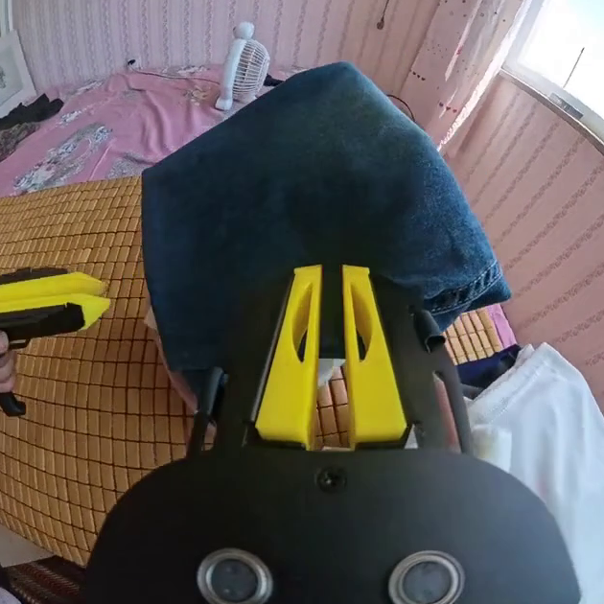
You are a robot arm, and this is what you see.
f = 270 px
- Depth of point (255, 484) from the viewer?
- That's 5 centimetres.
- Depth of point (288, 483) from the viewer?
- That's 5 centimetres.
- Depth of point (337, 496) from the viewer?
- That's 5 centimetres.
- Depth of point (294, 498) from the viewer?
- That's 5 centimetres.
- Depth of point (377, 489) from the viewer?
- That's 5 centimetres.
